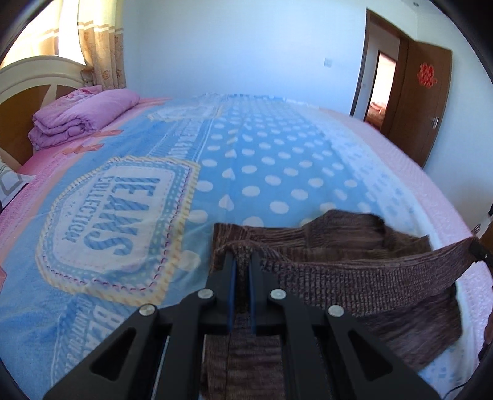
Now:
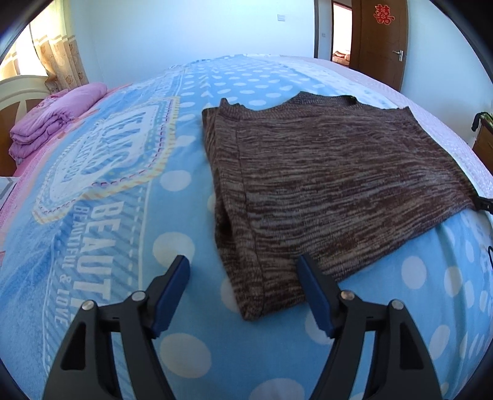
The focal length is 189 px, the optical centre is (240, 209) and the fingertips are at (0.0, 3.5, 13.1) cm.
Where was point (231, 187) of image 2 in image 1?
[216, 365]
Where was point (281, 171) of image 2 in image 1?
[266, 349]
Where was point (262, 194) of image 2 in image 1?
[243, 370]
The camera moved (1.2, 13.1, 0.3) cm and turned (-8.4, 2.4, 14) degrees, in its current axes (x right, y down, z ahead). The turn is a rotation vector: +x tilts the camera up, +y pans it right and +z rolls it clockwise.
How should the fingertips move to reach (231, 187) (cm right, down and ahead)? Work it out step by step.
Match in image 1: (216, 365)
Lens distortion: too large to triangulate
Estimated depth ≈ 14.0 cm
Right of the camera = (x − centre x) × depth ÷ focal length = (231 − 240) × 14.0 ÷ 189 = -0.7 cm
Down from the camera = (y − centre y) × depth ÷ focal length = (187 − 209) × 14.0 ÷ 189 = -1.6 cm
Offset = (right, down, depth) − fingertips = (-0.7, -1.6, 14.0) − (0.0, 3.5, 13.1) = (-0.7, -5.1, 0.9) cm
Between the fingers? no
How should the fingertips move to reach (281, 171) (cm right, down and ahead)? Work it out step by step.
Match in image 1: (266, 349)
Lens distortion: too large to triangulate
Estimated depth ≈ 15.6 cm
Right of the camera = (x − centre x) × depth ÷ focal length = (281 − 240) × 15.6 ÷ 189 = 3.4 cm
Down from the camera = (y − centre y) × depth ÷ focal length = (171 − 209) × 15.6 ÷ 189 = -3.1 cm
Offset = (right, down, depth) − fingertips = (3.4, -3.1, 15.6) − (0.0, 3.5, 13.1) = (3.4, -6.6, 2.5) cm
Between the fingers? no
